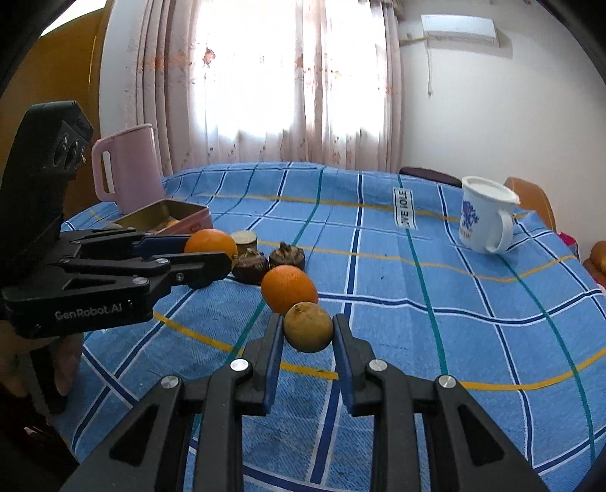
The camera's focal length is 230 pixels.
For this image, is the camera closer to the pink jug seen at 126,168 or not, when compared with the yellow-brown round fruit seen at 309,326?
no
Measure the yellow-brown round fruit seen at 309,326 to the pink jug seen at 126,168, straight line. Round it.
58 cm
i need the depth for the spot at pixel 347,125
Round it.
164 cm
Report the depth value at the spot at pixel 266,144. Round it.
128 cm
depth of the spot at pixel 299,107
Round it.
125 cm
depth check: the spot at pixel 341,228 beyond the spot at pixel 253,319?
yes
